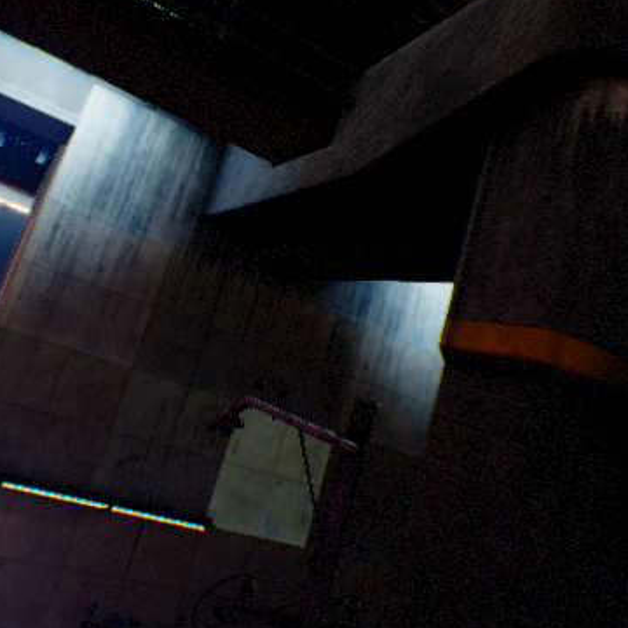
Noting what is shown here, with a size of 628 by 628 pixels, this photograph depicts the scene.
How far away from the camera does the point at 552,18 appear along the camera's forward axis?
6087mm

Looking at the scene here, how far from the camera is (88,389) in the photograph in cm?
1247

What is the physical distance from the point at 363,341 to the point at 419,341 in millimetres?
1987

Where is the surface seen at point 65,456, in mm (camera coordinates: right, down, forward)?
(-5608, 3155, 12313)

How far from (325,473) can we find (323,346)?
3363 mm

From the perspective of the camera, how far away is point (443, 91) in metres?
7.18

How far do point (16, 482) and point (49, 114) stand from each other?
7.84 m

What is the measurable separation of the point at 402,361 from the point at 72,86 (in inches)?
463

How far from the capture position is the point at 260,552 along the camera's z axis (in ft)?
49.6

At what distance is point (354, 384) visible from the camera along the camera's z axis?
16421mm

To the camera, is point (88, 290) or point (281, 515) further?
point (281, 515)

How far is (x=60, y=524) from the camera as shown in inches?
487

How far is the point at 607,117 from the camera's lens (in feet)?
20.1

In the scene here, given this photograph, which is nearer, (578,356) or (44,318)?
(578,356)

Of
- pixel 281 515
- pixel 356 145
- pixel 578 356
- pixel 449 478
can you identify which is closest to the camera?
pixel 578 356

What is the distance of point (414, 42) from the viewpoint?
8.09 metres

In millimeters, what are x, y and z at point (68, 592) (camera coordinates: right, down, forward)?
(-5489, 6071, 12595)

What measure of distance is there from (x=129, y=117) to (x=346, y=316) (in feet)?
26.1

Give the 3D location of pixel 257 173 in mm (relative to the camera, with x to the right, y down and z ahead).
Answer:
(-1236, -3008, 11558)

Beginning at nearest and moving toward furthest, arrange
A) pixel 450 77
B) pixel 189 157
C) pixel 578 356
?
pixel 578 356 → pixel 450 77 → pixel 189 157

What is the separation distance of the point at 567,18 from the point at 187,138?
9448 mm

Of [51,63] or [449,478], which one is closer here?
[449,478]

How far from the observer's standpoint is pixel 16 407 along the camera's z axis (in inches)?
459
